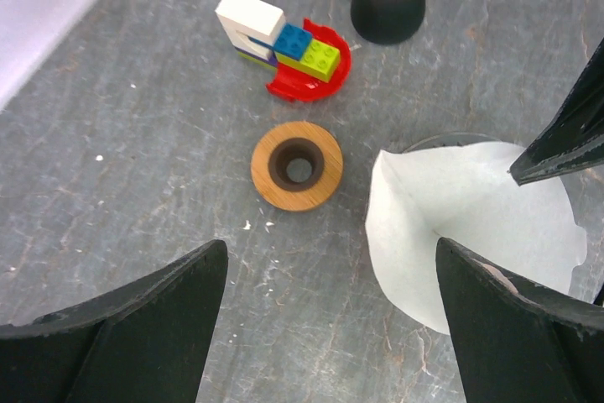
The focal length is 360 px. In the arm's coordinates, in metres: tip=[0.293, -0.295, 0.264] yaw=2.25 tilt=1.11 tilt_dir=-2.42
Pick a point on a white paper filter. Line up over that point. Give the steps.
White paper filter: pixel (445, 192)
Spot straight below the gripper: (351, 271)
Gap right in the picture ≈ 0.055 m
Gap up in the picture ≈ 0.030 m
Picture right, in the arm's axes = (cos(yaw), sin(yaw)) = (cos(2.25), sin(2.25)) = (-0.628, 0.778)
Picture up, in the arm's axes = (-sin(yaw), cos(yaw)) = (-0.778, -0.628)
Move = gap right · picture right + gap up · picture up = 0.055 · (-0.628, 0.778) + 0.030 · (-0.778, -0.628) = (-0.058, 0.024) m
New position = tip + move = (0.293, -0.295) + (-0.058, 0.024) = (0.235, -0.271) m
Length of the move = √((-0.058)² + 0.024²) = 0.063 m
Lined up before moving (within 0.02 m)? 0.063 ≥ 0.02, so no
